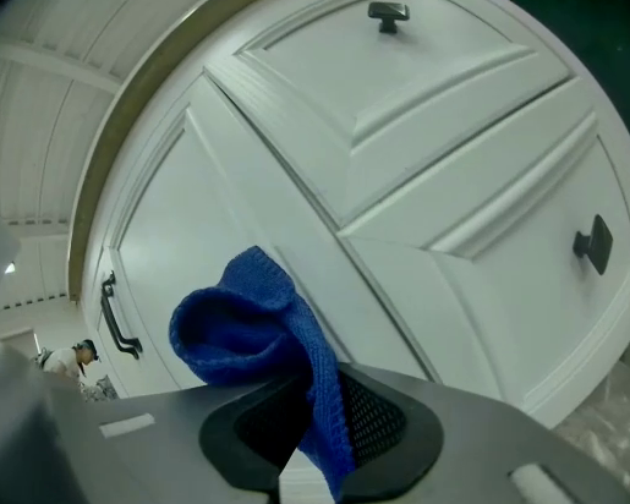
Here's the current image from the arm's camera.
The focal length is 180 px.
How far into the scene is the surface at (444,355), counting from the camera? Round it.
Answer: Maybe 8 centimetres.
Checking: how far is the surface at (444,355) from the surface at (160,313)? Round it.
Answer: Roughly 24 centimetres in a straight line.
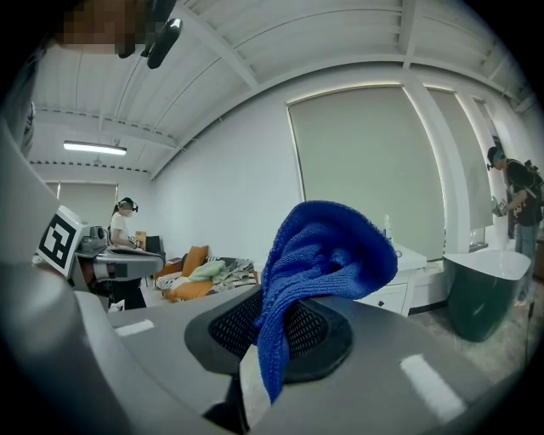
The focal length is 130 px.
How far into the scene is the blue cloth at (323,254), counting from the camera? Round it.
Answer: Maybe 10 centimetres.
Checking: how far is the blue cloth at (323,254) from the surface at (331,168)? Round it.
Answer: Roughly 132 centimetres in a straight line.
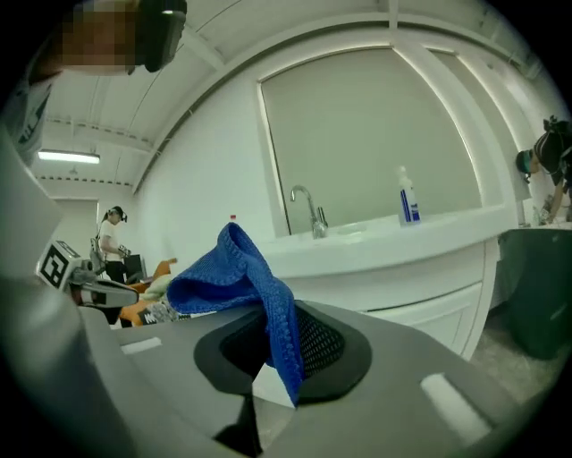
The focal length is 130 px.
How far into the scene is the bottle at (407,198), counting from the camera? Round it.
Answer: Maybe 42 centimetres.
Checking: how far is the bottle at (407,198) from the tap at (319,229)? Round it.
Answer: Roughly 40 centimetres in a straight line.
